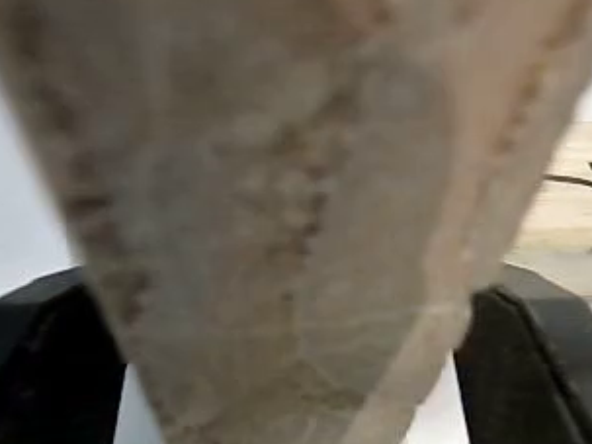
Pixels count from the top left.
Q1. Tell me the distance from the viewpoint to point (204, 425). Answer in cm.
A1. 7.0

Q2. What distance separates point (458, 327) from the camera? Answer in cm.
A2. 7.0

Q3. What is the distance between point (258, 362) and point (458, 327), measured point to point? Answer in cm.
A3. 2.4

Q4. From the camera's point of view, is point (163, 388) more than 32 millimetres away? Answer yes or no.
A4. yes

